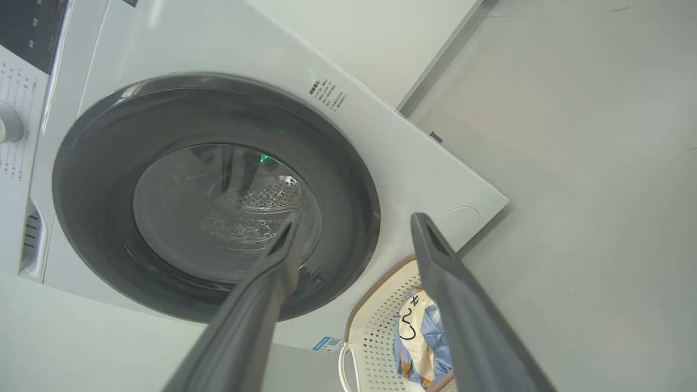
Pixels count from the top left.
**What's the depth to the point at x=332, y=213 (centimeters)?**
Looks like 41.6 centimeters.

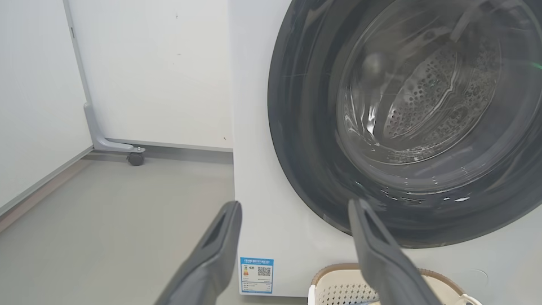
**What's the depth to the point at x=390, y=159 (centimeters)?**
Looks like 46.8 centimeters.

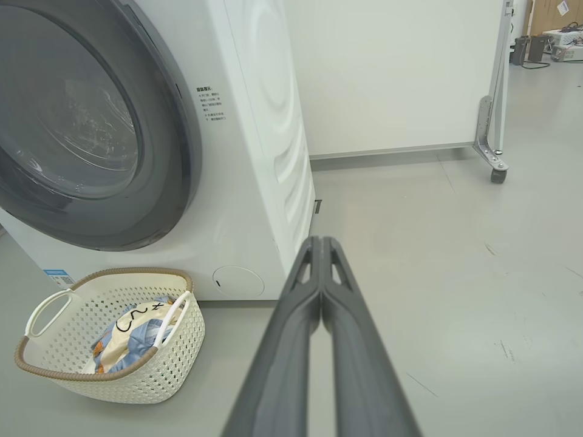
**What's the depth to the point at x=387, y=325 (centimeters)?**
Looks like 56.3 centimeters.

